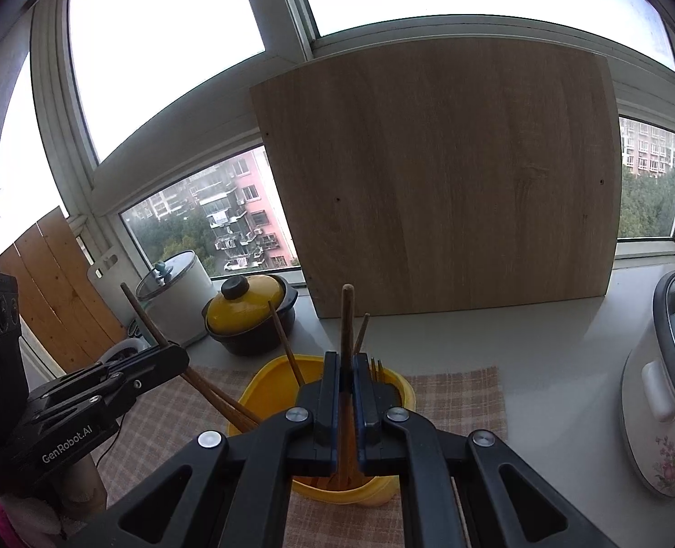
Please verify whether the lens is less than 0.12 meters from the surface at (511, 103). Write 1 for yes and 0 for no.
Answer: 0
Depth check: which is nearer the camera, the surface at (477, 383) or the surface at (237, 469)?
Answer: the surface at (237, 469)
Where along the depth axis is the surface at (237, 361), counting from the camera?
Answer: ~0.467 meters
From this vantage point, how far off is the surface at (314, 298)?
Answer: ~0.488 meters
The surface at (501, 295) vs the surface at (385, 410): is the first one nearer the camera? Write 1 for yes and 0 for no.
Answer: 0
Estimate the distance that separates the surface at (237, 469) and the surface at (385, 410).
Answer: ~0.050 meters
